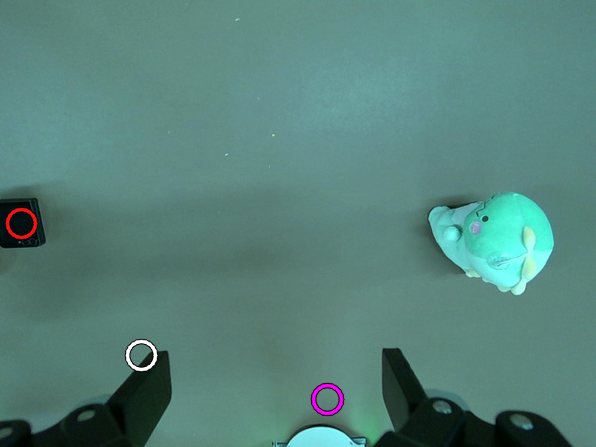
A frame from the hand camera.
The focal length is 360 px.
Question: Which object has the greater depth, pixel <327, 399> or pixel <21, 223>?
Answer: pixel <327, 399>

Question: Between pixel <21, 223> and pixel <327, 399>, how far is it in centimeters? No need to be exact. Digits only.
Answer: 63

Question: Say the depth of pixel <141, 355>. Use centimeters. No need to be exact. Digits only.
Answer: 68

